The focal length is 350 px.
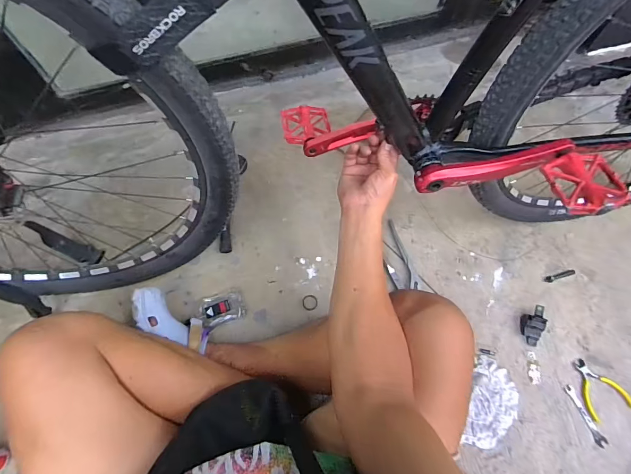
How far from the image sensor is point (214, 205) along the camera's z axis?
1.934 feet

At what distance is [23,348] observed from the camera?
18.25 inches

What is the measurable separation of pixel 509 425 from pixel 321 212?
1.948ft

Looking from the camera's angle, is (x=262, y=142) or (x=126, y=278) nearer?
(x=126, y=278)

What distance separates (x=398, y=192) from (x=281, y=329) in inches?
16.73

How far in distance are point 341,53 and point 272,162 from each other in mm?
567

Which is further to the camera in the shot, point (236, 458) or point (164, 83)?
point (236, 458)

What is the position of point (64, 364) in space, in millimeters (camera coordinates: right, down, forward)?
(-335, 170, 472)

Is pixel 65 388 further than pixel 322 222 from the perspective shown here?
No

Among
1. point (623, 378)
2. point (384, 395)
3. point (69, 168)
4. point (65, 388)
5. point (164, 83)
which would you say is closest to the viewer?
point (164, 83)

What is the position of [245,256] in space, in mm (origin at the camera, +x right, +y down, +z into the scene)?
(-164, 46, 825)

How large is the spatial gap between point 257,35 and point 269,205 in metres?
0.631

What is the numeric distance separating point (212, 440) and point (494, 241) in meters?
0.730

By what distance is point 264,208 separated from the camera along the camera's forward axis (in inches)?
35.13

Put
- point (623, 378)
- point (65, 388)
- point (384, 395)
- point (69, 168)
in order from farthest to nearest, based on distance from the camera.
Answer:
point (69, 168) → point (623, 378) → point (65, 388) → point (384, 395)

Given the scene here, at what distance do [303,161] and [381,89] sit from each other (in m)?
0.490

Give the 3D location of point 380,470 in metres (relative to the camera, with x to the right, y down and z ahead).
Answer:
(0.070, 0.249, 0.378)

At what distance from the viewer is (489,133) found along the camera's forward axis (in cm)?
53.3

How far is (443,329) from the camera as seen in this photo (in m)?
0.497

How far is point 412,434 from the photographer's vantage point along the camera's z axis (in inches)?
14.90

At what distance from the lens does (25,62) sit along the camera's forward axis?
2.559 feet

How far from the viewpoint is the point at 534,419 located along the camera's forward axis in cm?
70.1

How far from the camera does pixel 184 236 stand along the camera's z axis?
2.189 feet
